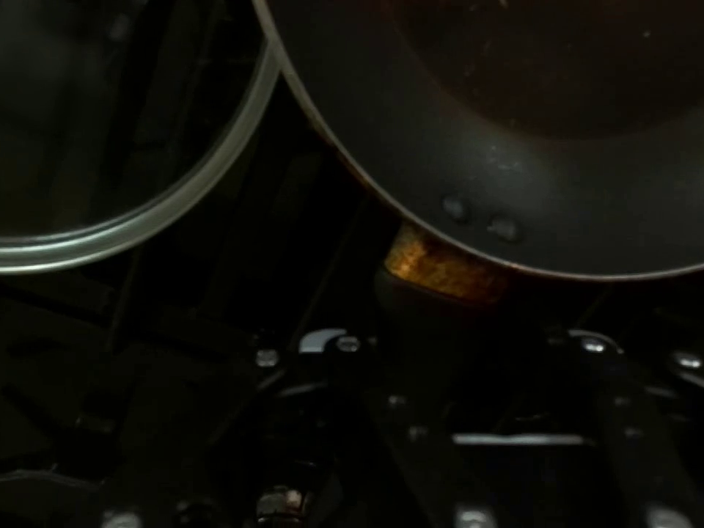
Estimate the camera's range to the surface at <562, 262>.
13.7 centimetres.
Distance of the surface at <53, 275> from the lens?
21.9 centimetres.
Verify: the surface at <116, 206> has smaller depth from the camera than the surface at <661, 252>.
No.
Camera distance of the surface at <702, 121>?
15.0 centimetres.
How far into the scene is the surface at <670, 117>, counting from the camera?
15.1 centimetres.
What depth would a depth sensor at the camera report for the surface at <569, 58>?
14.4 centimetres.
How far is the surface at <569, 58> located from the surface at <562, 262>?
5.5 centimetres.
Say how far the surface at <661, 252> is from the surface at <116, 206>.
16.1 centimetres.
